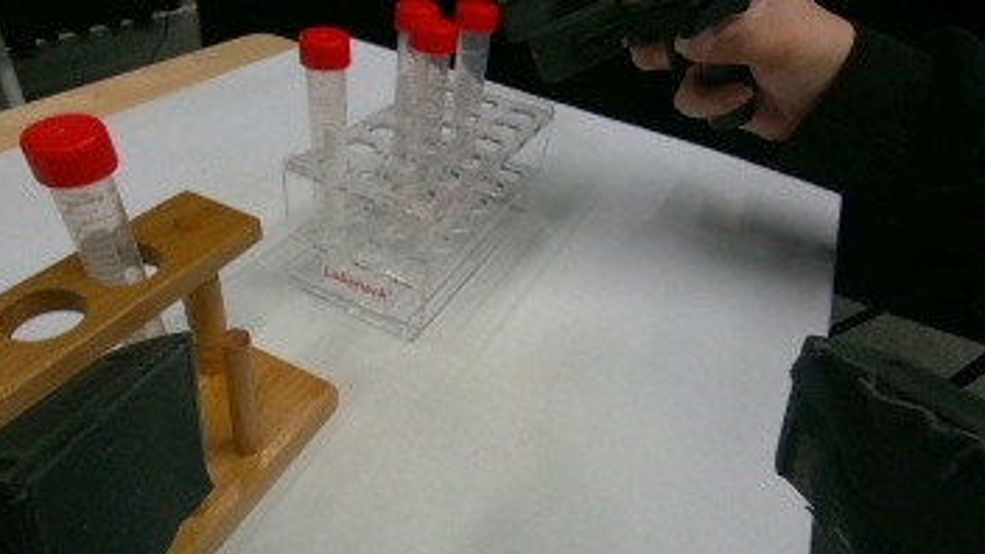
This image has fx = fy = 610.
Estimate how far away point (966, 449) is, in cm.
6.2
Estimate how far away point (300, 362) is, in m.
0.288
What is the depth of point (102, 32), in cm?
220.0
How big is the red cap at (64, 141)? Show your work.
Real span ≈ 2.1 cm
Endpoints: (56, 115), (80, 187)
Span in pixels = √((80 − 56)² + (187 − 115)²) = 76 px
